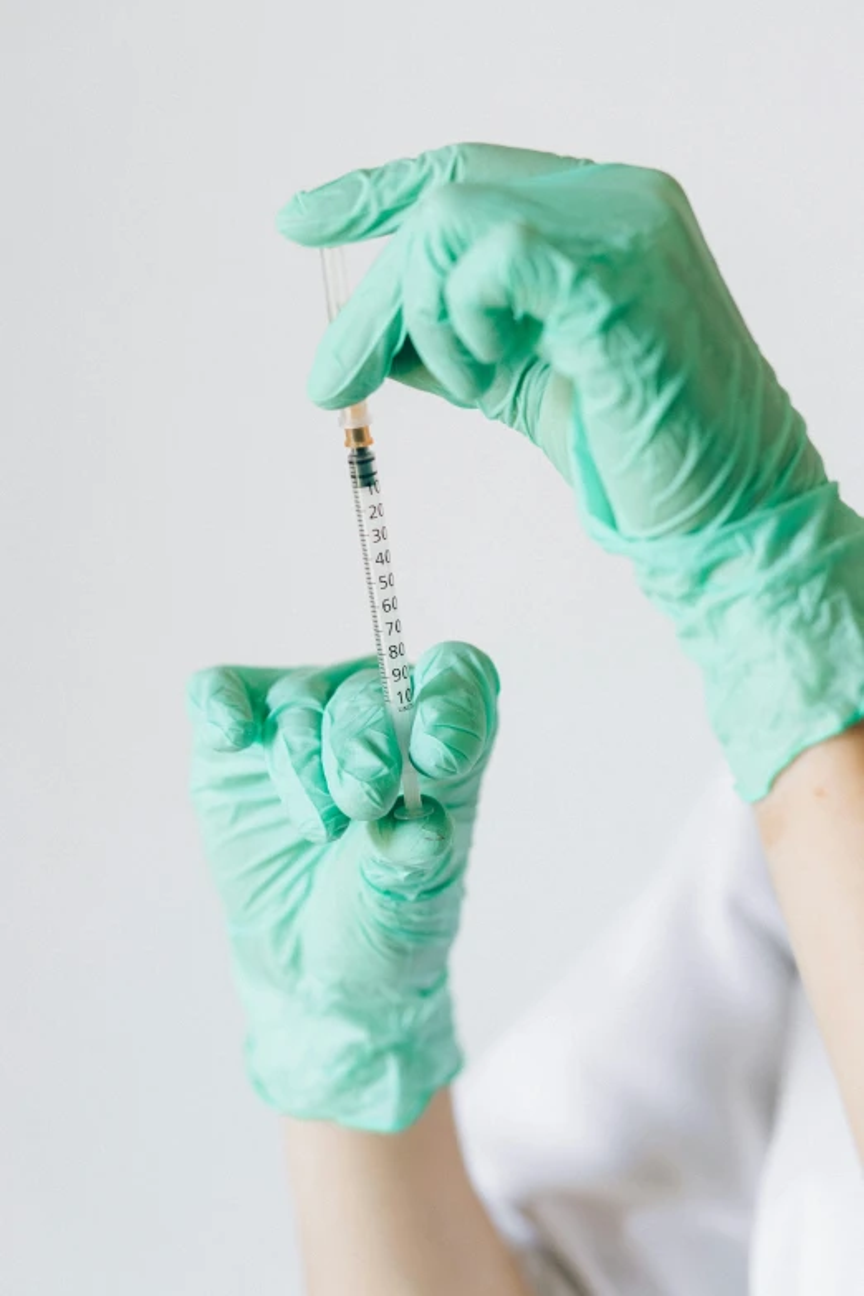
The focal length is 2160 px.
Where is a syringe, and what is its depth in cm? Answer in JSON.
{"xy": [376, 555], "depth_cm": 52.2}
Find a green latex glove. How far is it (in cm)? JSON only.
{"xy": [341, 873], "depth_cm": 56.2}
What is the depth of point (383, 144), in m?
0.76
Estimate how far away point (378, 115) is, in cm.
75.4
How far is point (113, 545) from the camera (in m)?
0.78
